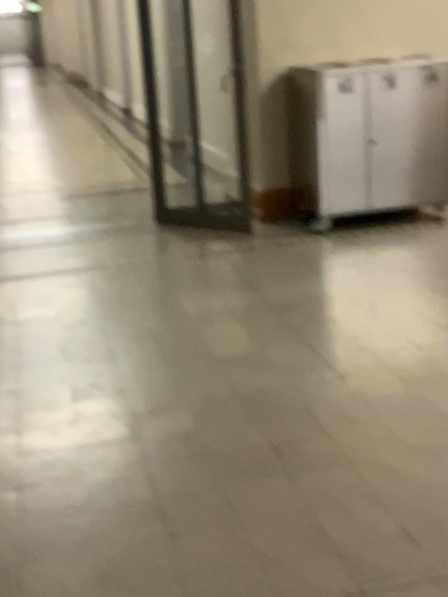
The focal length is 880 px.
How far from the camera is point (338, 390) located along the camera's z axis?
3.30m

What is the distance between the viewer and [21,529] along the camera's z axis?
2.52 m

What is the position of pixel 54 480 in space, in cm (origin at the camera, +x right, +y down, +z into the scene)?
(-53, 56, 278)

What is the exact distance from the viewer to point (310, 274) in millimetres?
4685

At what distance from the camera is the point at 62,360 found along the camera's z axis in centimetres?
377

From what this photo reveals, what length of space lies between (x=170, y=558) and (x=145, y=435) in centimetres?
74

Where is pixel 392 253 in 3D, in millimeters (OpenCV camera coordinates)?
(932, -248, 4889)

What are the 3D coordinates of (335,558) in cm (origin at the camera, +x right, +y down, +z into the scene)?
(28, 66, 231)

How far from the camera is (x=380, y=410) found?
10.2ft

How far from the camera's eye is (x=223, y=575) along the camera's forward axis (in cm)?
227

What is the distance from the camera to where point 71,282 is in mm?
4839

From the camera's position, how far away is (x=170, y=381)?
349 centimetres

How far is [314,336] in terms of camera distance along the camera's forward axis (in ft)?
12.6
